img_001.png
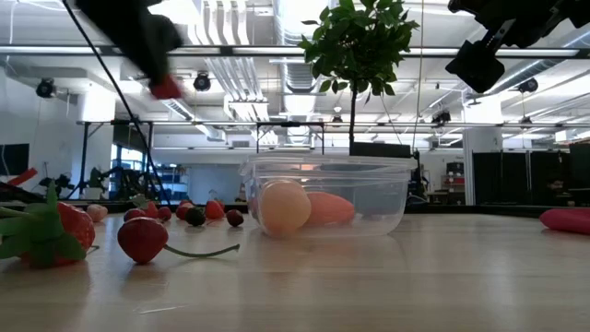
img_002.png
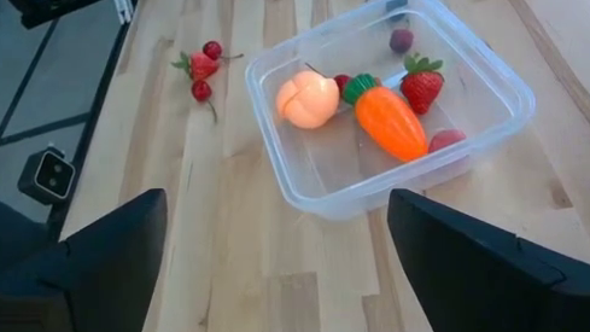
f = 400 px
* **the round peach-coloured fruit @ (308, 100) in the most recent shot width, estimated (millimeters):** 53
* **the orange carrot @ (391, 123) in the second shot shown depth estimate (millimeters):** 301
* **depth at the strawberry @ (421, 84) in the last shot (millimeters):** 317
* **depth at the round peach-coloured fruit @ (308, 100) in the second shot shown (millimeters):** 336
